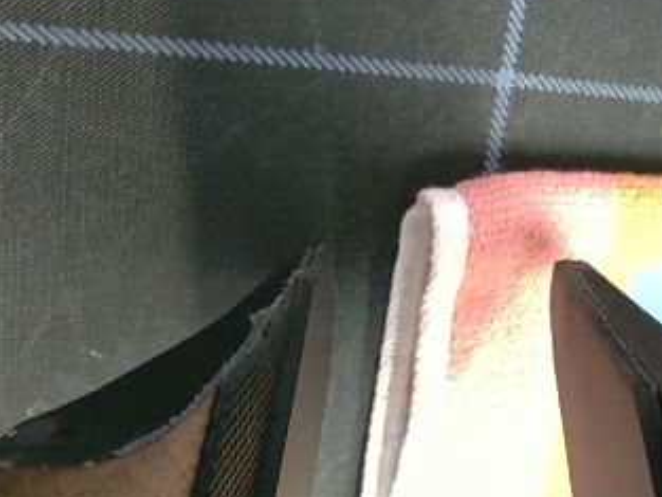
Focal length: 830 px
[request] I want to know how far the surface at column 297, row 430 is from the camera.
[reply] around 4.7 in
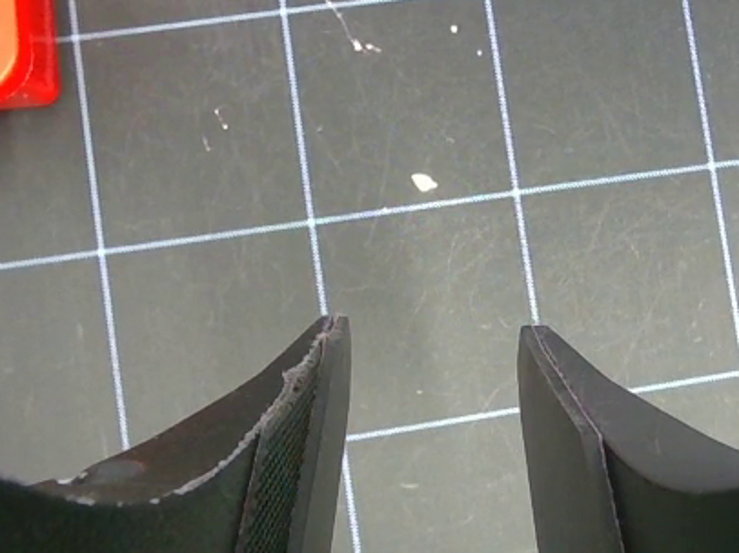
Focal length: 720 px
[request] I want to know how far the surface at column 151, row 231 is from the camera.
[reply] around 14.4 in
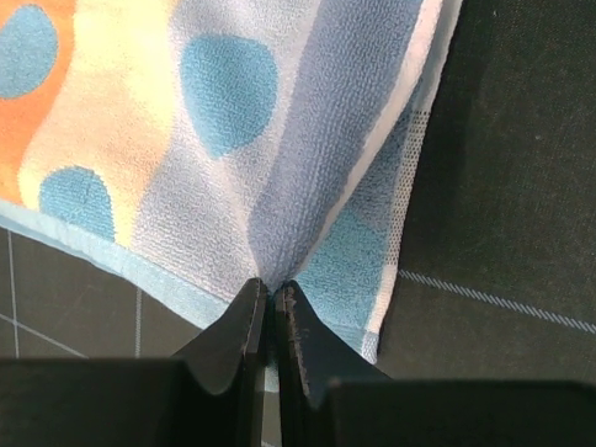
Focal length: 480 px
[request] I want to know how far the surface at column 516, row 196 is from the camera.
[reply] around 6.5 in
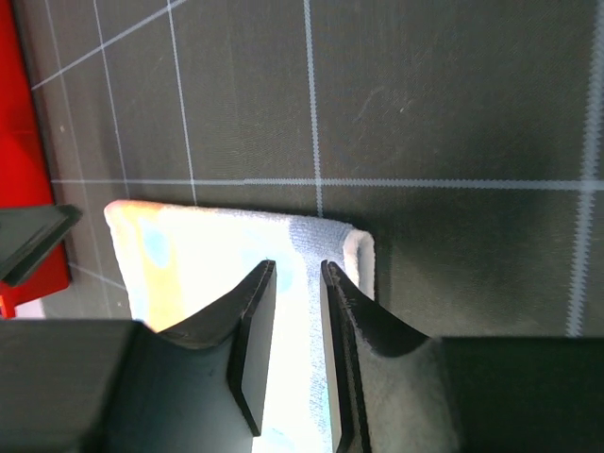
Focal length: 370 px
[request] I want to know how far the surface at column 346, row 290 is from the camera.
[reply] around 4.3 in
